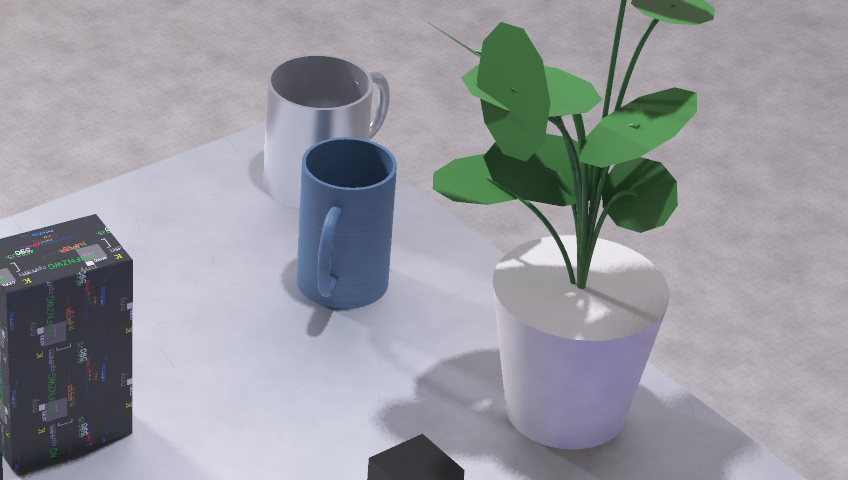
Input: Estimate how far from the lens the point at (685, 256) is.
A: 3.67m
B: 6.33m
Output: A
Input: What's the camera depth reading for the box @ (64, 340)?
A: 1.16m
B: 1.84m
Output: B
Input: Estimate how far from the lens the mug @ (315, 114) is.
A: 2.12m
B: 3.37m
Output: A
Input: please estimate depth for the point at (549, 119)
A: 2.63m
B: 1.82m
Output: B
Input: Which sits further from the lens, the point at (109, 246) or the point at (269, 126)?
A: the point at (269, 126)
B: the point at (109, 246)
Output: A
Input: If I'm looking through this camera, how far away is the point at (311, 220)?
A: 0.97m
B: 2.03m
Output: B
